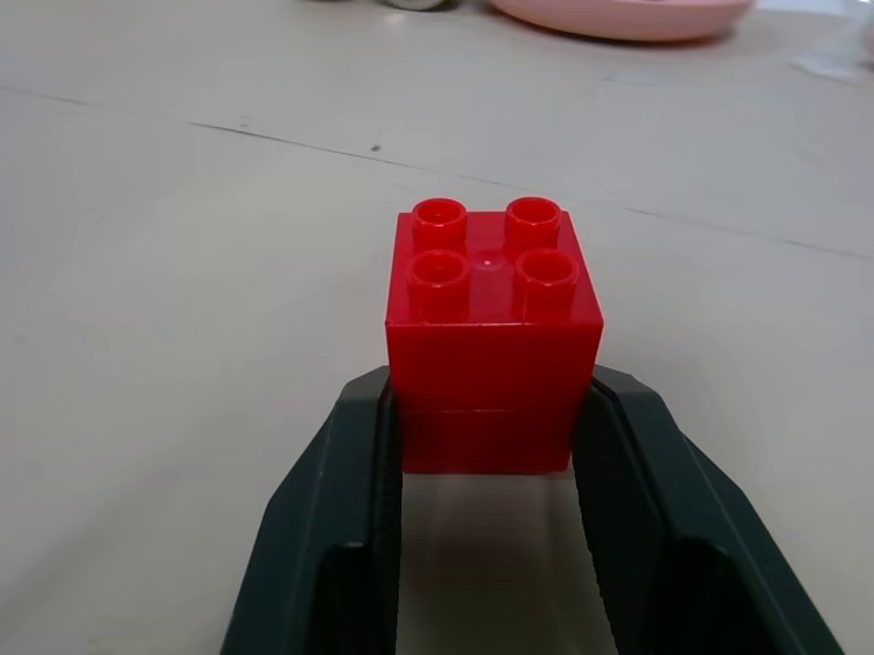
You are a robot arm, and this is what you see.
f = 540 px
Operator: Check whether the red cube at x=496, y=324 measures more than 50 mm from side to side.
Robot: No.
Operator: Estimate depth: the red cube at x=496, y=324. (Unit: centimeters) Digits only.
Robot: 7.5
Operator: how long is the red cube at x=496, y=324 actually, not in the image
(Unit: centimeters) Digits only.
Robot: 4.6
